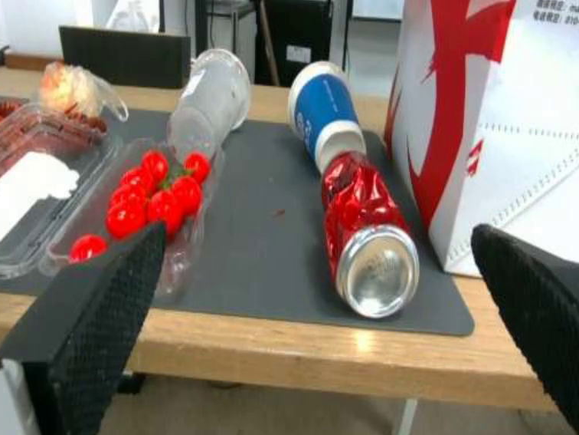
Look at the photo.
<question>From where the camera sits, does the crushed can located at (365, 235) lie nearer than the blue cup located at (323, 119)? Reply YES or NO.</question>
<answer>YES.</answer>
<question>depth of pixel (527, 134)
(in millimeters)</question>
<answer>274 millimeters.</answer>
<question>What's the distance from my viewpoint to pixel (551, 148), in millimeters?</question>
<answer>278 millimeters.</answer>
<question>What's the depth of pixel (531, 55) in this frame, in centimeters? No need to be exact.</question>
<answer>26 centimeters.</answer>
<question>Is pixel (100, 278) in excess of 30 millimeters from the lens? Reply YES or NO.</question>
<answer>YES.</answer>
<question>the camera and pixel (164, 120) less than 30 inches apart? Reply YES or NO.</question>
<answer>YES.</answer>
